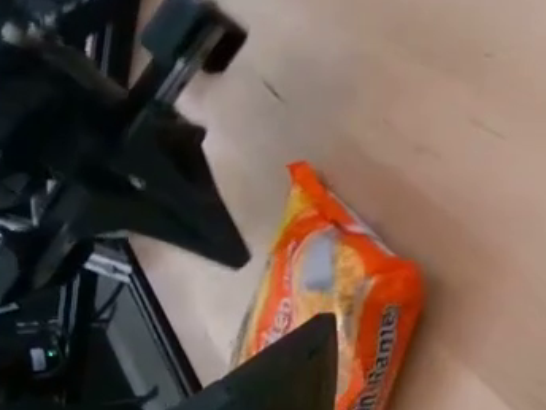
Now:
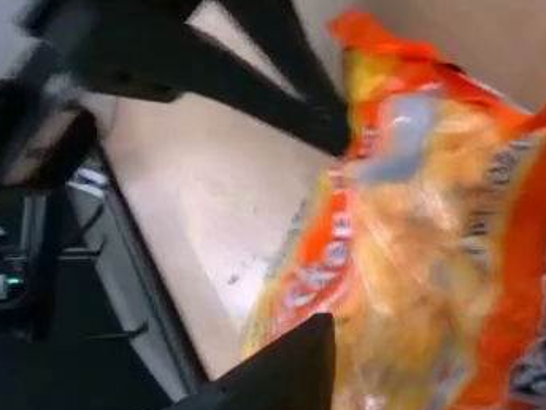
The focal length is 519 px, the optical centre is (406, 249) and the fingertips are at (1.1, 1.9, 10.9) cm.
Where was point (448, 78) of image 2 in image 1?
[343, 217]
